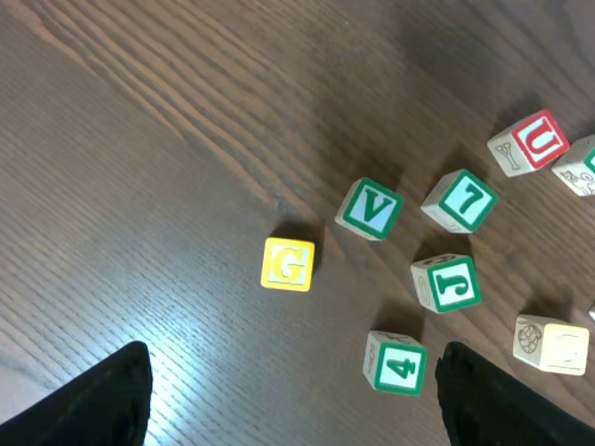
<question>Find the distance between the spot at pixel (159, 37) and the camera. Use a full sentence.</question>
<answer>The spot at pixel (159, 37) lies at roughly 0.275 metres from the camera.</answer>
<question>Find the distance between the spot at pixel (579, 100) and the camera. Use a full sentence.</question>
<answer>The spot at pixel (579, 100) lies at roughly 0.293 metres from the camera.</answer>
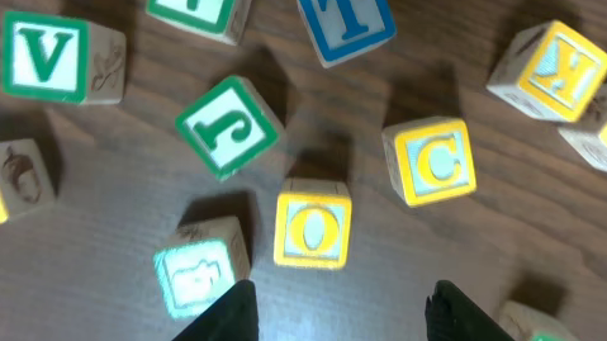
<question>Find the distance between the spot at pixel (380, 84) and the camera. Use a full sentence.</question>
<answer>The spot at pixel (380, 84) lies at roughly 0.184 metres from the camera.</answer>
<question>Find the distance between the spot at pixel (383, 287) and the camera. Use a full sentence.</question>
<answer>The spot at pixel (383, 287) lies at roughly 0.201 metres from the camera.</answer>
